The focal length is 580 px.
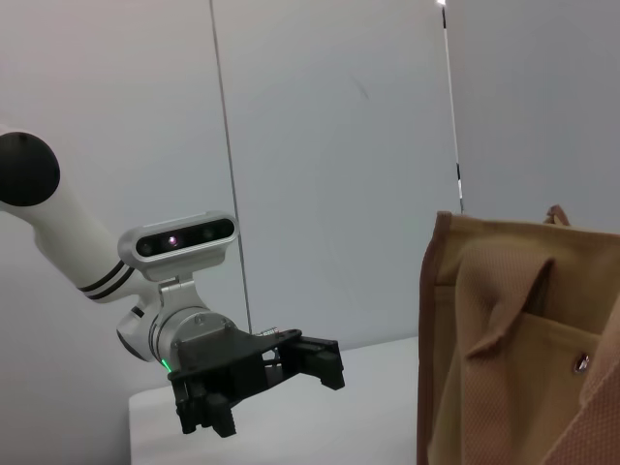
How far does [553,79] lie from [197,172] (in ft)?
1.736

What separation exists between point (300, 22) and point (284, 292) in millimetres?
418

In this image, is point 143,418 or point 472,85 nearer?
point 143,418

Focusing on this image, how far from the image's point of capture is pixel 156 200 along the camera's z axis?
33.48 inches

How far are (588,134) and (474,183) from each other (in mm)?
214

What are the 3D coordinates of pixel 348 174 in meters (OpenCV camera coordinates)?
(0.051, -0.094, 0.936)

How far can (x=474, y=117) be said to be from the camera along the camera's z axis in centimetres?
96.2

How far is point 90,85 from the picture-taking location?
0.824m

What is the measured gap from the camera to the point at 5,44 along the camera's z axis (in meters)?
0.790

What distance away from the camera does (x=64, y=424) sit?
79.4 cm

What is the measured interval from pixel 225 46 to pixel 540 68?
1.513ft

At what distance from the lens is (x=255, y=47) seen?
2.924 feet

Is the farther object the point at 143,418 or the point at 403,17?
the point at 403,17

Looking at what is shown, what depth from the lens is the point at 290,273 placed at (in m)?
0.915

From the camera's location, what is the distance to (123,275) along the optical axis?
51.6 cm

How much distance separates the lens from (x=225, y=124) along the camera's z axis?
87.9 centimetres

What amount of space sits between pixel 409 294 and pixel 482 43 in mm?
420

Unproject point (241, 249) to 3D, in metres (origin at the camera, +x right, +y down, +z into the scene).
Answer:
(-0.114, 0.024, 0.892)

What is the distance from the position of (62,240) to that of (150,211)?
358 millimetres

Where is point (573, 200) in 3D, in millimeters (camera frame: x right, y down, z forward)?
(363, -48, 838)
